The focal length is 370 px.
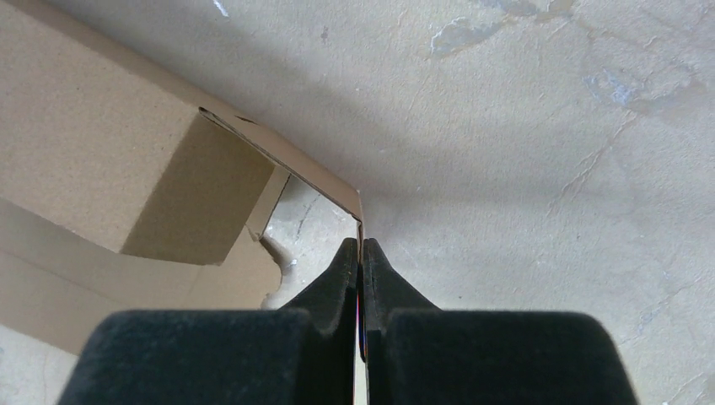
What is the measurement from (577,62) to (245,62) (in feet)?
0.53

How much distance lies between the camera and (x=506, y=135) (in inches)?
7.21

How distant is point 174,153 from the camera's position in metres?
0.10

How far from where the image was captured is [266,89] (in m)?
0.19

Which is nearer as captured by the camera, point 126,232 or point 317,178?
point 126,232

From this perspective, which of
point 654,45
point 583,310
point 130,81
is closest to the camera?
point 130,81

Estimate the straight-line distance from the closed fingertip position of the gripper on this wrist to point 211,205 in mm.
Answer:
60

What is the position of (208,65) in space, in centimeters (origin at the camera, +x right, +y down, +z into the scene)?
(-8.0, -7.4, 18.7)

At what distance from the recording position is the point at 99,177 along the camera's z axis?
0.335 feet

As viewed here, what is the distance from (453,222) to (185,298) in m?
0.17

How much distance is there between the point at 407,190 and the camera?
19.7cm

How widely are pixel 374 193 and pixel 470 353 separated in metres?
0.17

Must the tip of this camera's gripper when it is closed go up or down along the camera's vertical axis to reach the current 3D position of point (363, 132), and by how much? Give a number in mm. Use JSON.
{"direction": "up", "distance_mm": 54}

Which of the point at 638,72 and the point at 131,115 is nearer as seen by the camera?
the point at 131,115

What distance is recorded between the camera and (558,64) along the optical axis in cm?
17.1

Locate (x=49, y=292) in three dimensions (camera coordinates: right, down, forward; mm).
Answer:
(-201, 53, 230)

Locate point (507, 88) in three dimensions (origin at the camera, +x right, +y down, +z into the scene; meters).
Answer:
(0.069, -0.058, 0.176)

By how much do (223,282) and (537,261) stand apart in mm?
185

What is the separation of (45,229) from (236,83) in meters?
0.15

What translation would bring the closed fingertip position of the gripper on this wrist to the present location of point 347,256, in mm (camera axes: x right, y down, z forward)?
(-4, 0, -31)

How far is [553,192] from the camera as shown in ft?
0.62

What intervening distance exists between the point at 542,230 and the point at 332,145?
121 millimetres

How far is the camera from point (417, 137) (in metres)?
0.19

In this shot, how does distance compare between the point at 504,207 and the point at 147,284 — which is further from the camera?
the point at 147,284

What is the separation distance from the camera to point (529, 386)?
30mm

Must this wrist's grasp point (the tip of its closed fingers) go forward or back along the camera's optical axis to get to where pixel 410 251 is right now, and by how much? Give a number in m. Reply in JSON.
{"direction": "forward", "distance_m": 0.058}

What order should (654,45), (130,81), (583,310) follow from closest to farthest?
(130,81), (654,45), (583,310)
